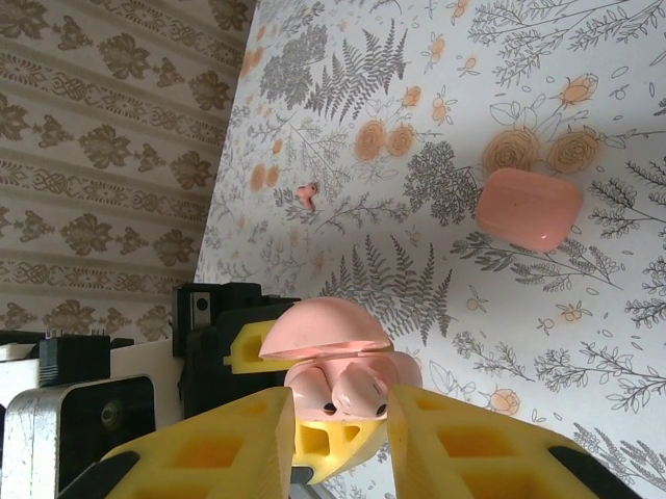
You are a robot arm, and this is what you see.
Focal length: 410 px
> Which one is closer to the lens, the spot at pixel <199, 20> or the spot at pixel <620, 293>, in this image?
the spot at pixel <620, 293>
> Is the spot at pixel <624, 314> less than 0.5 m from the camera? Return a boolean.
true
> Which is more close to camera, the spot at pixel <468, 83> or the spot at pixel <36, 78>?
the spot at pixel <468, 83>
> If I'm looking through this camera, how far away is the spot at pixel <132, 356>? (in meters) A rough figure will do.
approx. 0.17 m
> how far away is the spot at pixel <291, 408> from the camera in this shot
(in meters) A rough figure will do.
approx. 0.09 m
